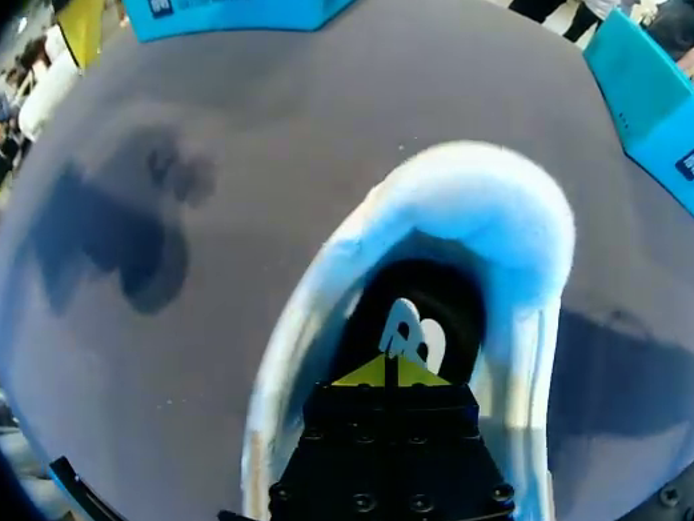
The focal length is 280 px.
How far away from the viewer does pixel 304,99 sit? A rough figure will do. Spell it out.

Eight inches

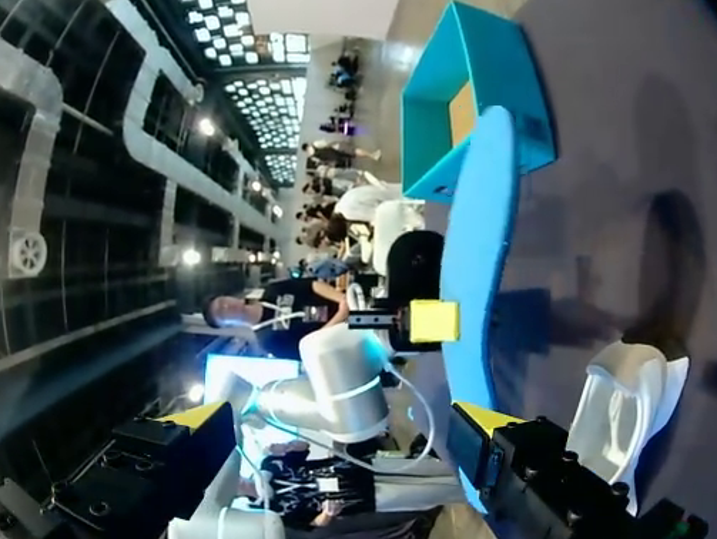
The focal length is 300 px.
How far away from the viewer does the insole at pixel 488,244 sit? A rough figure will do. Spell it out.

Five inches

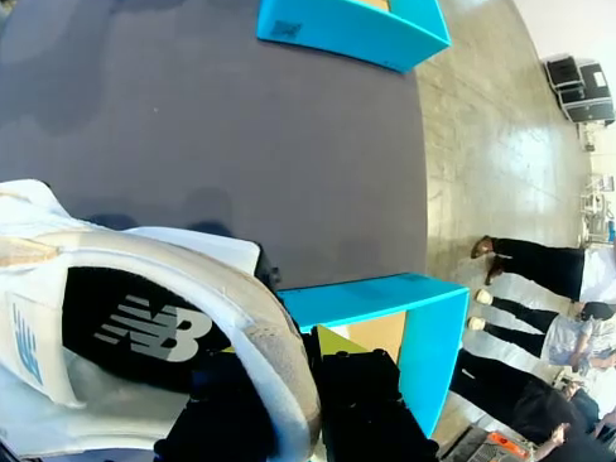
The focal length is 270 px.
How far away from the viewer does pixel 250,229 sit? A rough figure will do. Spell it out.

Fifteen inches

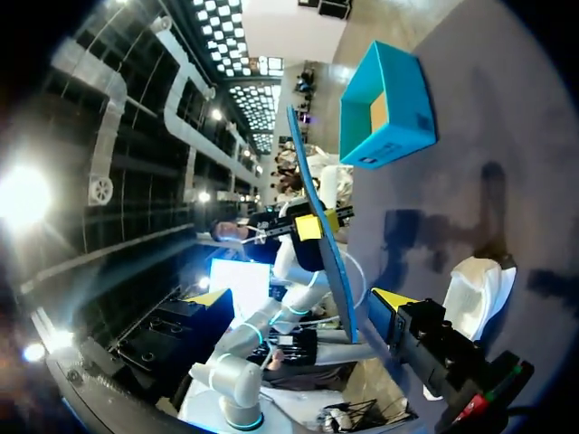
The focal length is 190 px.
How far away from the viewer does pixel 265,241 sit? A rough figure will do. Spell it out.

Sixty-two inches

